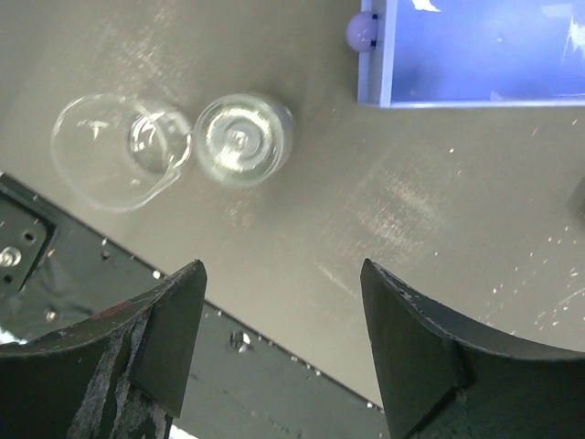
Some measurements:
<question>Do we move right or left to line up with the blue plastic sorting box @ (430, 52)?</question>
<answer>Right</answer>
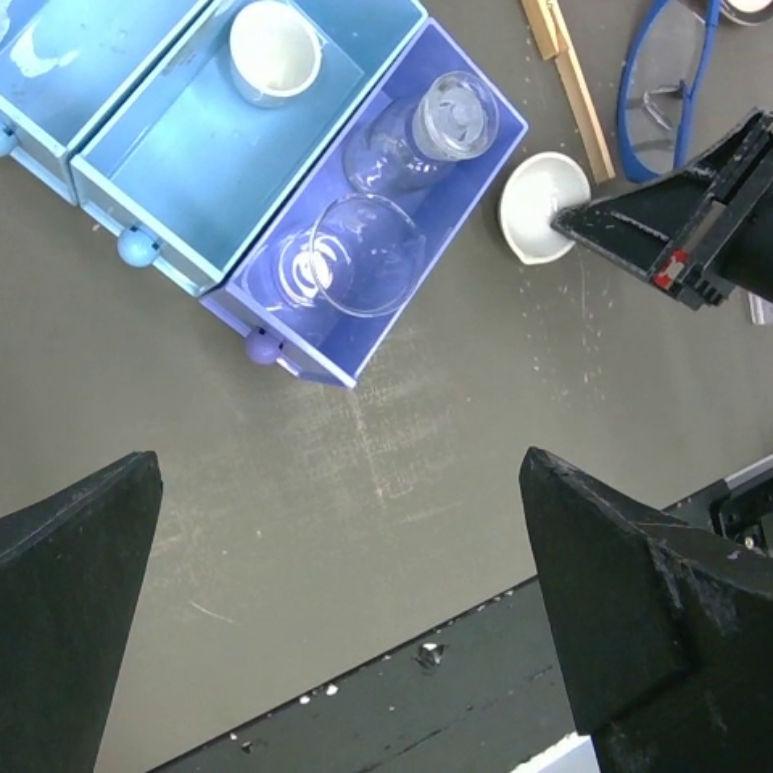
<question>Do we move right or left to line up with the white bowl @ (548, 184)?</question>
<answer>Right</answer>
